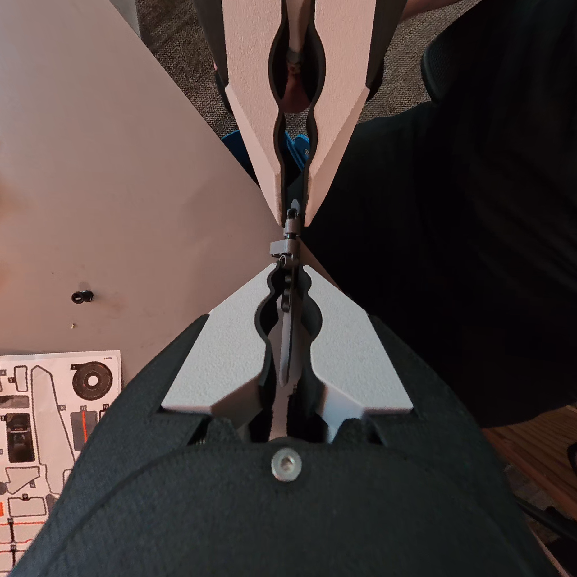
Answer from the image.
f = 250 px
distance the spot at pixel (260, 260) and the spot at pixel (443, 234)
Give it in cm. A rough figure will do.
21 cm.
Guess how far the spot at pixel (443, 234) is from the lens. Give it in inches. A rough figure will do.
10 in.
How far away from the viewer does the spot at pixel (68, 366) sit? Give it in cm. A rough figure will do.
16 cm.
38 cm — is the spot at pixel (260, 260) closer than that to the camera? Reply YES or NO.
YES.
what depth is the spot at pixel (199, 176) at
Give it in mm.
150 mm.
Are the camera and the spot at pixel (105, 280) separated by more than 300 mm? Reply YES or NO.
NO.
